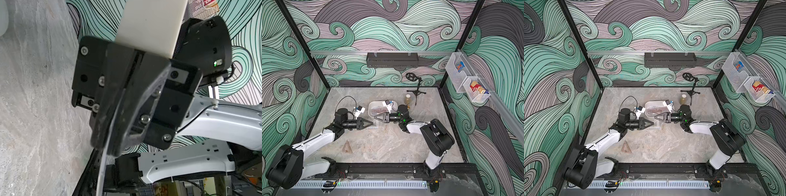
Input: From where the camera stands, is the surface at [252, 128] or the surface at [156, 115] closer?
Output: The surface at [156, 115].
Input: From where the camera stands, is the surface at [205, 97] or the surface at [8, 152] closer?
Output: The surface at [8, 152].
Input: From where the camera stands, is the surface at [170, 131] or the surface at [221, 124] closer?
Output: The surface at [170, 131].
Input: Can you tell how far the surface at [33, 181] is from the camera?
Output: Approximately 281 millimeters.
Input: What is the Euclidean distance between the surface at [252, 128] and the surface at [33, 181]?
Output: Approximately 372 millimeters.
